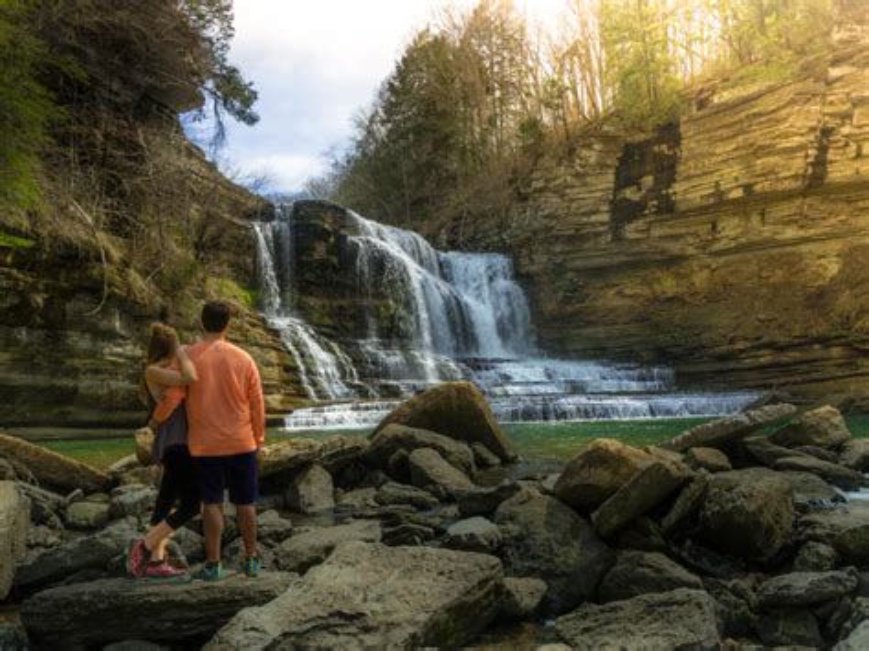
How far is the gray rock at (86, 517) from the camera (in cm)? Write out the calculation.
Opposite edges: (64, 515), (109, 515)
Physical size: about 40.1 cm
Size in pixels = 109 - 64 = 45 px
Focal length: about 720 px
Distance from the camera = focal length * physical size / size in pixels = 720 * 40.1 / 45 = 641.6 cm
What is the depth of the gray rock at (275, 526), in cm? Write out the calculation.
Opposite edges: (257, 526), (293, 526)
Physical size: about 29.9 cm
Size in pixels = 293 - 257 = 36 px
Distance from the camera = focal length * physical size / size in pixels = 720 * 29.9 / 36 = 598.0 cm
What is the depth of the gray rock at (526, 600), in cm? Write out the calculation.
Opposite edges: (501, 591), (547, 591)
Physical size: about 28.0 cm
Size in pixels = 547 - 501 = 46 px
Distance from the camera = focal length * physical size / size in pixels = 720 * 28.0 / 46 = 438.3 cm
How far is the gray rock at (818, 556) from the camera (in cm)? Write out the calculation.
Opposite edges: (794, 558), (838, 558)
Physical size: about 29.7 cm
Size in pixels = 838 - 794 = 44 px
Distance from the camera = focal length * physical size / size in pixels = 720 * 29.7 / 44 = 486.0 cm
